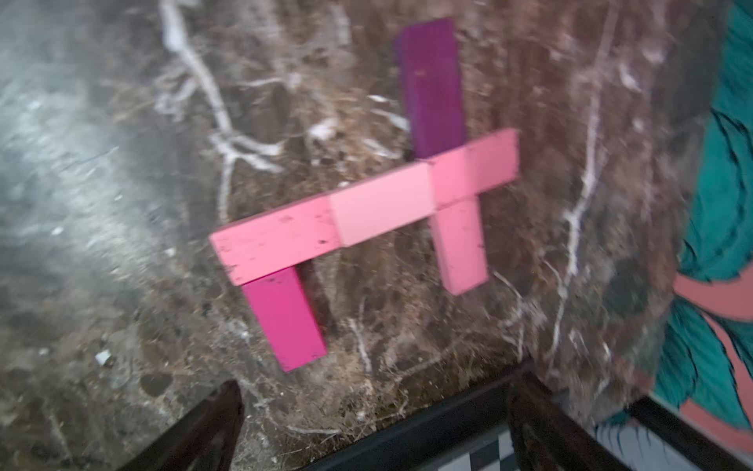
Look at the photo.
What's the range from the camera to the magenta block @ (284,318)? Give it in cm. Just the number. 15.6
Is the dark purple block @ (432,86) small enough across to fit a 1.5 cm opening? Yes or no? no
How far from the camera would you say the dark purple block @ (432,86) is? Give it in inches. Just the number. 5.5
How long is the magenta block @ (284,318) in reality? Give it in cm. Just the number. 6.0
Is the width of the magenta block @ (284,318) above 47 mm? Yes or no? no
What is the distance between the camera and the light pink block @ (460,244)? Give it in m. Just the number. 0.176
